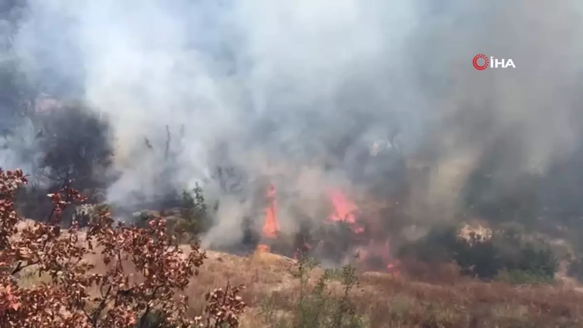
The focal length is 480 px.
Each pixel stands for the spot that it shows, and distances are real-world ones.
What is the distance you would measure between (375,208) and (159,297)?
20.4 metres

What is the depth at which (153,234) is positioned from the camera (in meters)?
6.11

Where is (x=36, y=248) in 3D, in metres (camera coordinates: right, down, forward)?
(-2.46, 0.81, 4.61)

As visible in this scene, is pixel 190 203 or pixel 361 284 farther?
pixel 190 203

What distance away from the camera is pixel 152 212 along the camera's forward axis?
2381 cm

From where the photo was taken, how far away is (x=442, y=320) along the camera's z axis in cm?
1053

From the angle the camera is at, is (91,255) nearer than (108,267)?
No

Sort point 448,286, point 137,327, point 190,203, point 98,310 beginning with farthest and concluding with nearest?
point 190,203 > point 448,286 > point 137,327 > point 98,310

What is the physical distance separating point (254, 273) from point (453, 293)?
237 inches

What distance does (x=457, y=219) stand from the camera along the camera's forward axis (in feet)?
81.7

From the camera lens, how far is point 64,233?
22.7ft

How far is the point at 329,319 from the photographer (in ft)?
29.4

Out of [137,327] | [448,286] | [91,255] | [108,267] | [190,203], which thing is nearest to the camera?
[137,327]

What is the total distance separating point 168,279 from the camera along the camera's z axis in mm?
5676

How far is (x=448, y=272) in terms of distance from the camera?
69.7ft

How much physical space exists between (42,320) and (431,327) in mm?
8094

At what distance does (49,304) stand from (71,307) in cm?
108

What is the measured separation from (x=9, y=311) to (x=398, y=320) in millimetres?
7850

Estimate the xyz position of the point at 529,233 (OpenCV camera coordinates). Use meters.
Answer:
(12.17, 3.52, 24.48)

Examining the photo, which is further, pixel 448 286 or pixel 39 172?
pixel 39 172

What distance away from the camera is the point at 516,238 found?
23688mm

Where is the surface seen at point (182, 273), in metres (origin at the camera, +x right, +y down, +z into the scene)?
(-1.31, 1.33, 5.79)

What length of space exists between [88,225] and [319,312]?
4.72m
